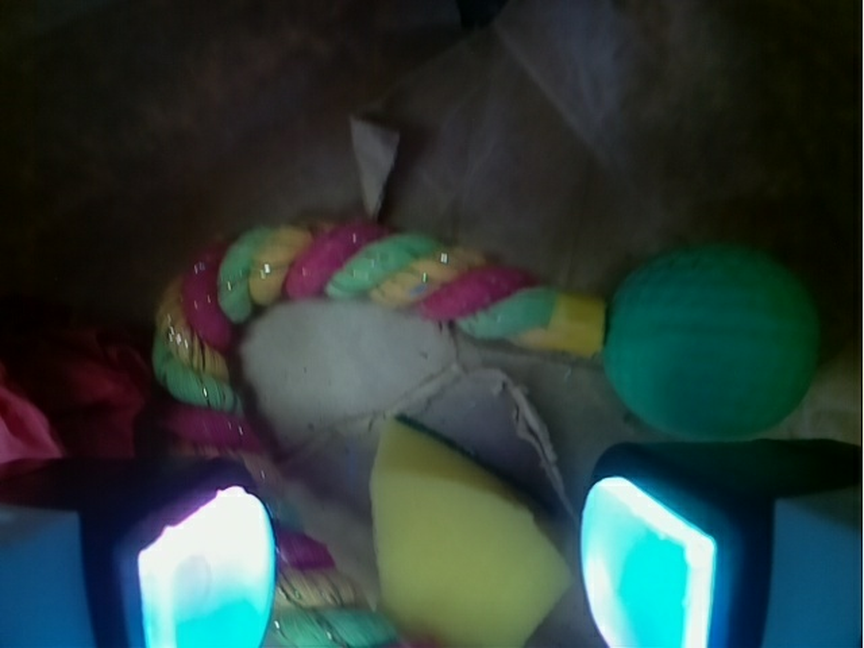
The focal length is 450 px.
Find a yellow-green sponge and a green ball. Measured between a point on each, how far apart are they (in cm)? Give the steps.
Yellow-green sponge: at (473, 573), depth ~ 8.5 cm
Green ball: at (712, 350), depth ~ 7.4 cm
Difference in the image plane ~ 5.9 cm
Depth difference = 8.5 - 7.4 = 1.1 cm
Total distance = sqrt(difference in the image plane**2 + depth difference**2) = sqrt(5.9**2 + 1.1**2) = 6.0 cm
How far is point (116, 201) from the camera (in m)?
0.10
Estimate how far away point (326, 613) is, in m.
0.08
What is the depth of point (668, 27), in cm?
8.0
